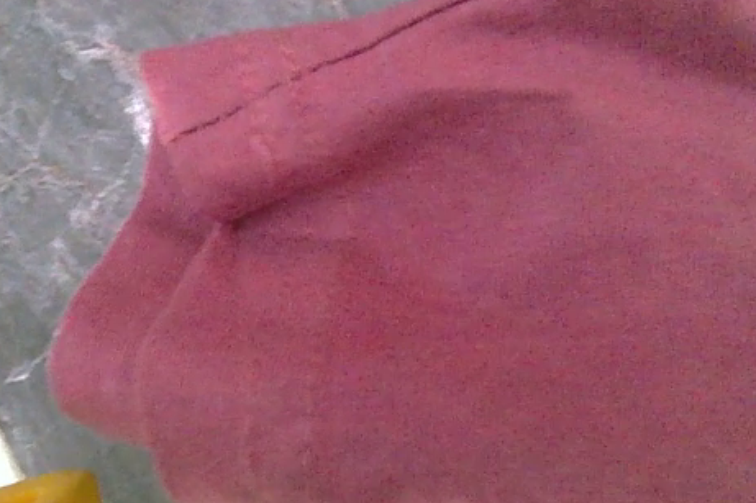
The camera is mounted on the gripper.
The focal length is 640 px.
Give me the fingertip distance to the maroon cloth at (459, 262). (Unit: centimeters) 4.2 cm
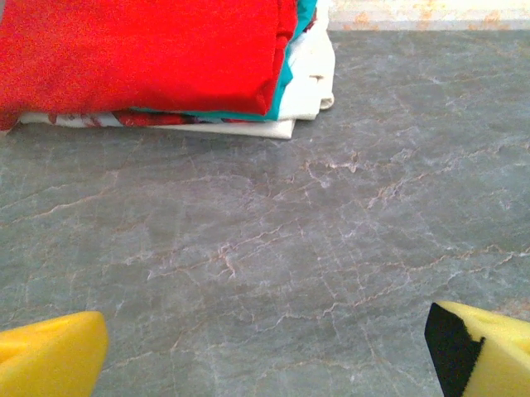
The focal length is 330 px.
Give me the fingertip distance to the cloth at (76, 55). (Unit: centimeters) 25.5 cm
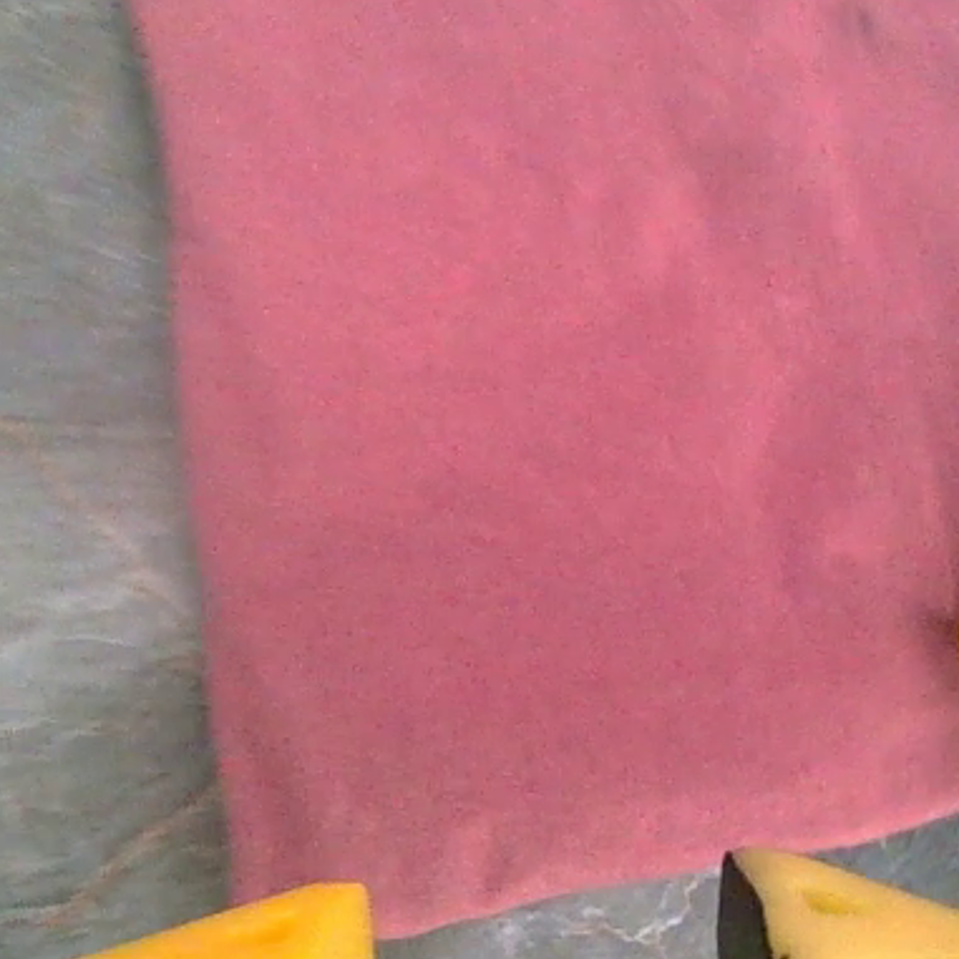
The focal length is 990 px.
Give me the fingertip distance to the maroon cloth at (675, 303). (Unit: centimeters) 12.8 cm
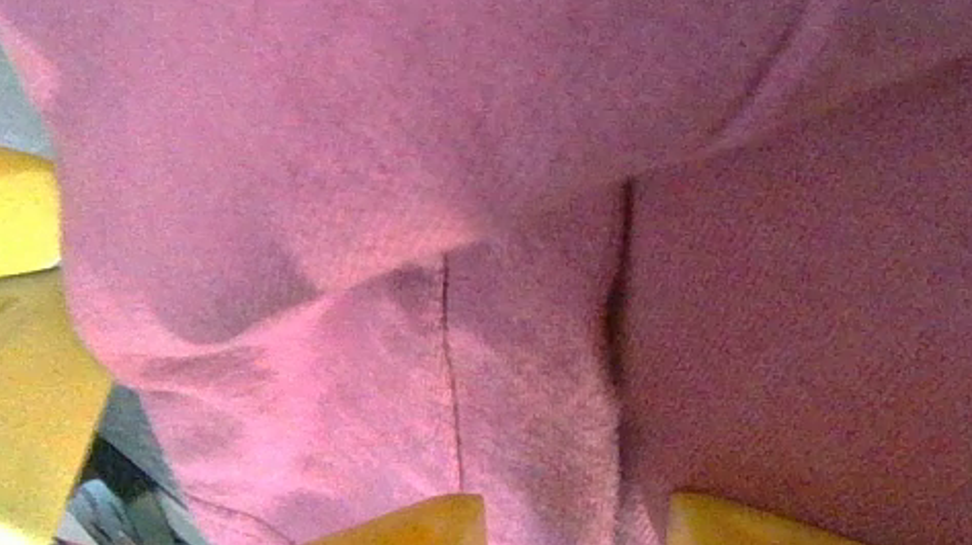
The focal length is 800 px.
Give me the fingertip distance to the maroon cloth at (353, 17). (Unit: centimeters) 6.2 cm
